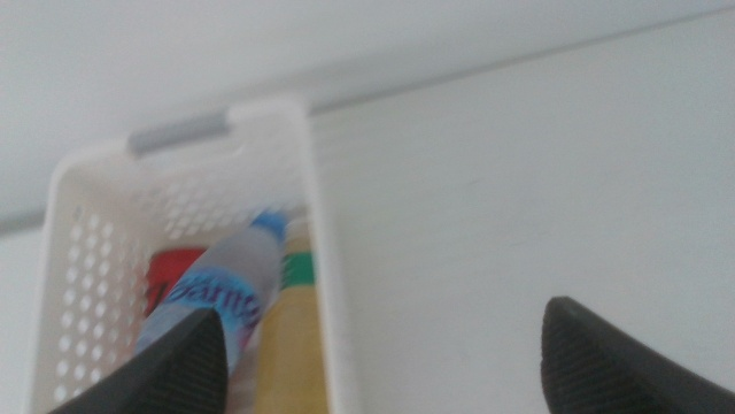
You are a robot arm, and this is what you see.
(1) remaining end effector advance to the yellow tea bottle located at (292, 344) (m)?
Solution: 0.200 metres
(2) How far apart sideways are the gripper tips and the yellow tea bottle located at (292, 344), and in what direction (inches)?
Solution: 2.2 inches left
